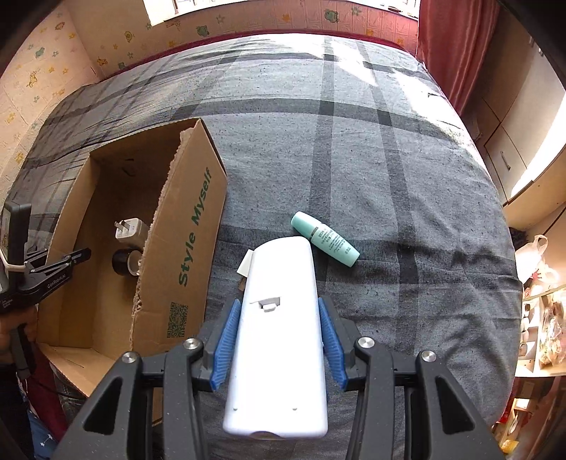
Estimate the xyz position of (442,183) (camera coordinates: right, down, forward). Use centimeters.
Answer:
(26.4, -9.9, 26.8)

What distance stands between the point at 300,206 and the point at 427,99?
0.471 m

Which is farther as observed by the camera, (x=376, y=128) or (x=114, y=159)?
(x=376, y=128)

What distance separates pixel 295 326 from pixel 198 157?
183mm

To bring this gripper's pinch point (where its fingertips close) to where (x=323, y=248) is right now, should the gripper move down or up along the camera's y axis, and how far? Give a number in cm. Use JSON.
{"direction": "up", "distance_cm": 3.3}

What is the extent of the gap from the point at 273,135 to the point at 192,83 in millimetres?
372

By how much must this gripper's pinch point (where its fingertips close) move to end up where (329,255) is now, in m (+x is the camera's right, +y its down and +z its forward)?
(0.056, -0.026, 0.110)

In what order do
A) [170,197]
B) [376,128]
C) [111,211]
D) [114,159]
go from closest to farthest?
[170,197]
[114,159]
[111,211]
[376,128]

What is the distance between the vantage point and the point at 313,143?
315 mm

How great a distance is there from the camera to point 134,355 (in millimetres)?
63

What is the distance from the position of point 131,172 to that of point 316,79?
438 mm

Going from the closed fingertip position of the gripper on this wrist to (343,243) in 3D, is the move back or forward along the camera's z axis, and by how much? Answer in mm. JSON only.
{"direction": "forward", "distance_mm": 101}

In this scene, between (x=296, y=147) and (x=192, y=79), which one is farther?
(x=192, y=79)

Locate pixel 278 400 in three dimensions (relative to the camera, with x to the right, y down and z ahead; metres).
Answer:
(0.000, 0.056, 0.064)

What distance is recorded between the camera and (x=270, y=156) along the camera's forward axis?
31.0 centimetres

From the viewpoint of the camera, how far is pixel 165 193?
15.4 centimetres

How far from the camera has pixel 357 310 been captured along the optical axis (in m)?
0.220

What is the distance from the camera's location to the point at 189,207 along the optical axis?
190 millimetres

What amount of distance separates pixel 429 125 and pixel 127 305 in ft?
2.056

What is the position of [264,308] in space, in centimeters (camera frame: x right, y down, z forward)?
(-0.7, 3.1, 10.4)

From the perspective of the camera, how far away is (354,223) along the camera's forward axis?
25.8cm

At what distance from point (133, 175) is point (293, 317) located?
1.089 ft

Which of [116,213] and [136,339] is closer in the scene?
[136,339]

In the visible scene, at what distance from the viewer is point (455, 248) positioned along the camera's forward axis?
0.740 feet

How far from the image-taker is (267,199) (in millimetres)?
281

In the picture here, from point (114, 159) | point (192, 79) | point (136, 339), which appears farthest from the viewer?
point (192, 79)

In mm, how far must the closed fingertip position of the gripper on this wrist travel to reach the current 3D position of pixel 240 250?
141
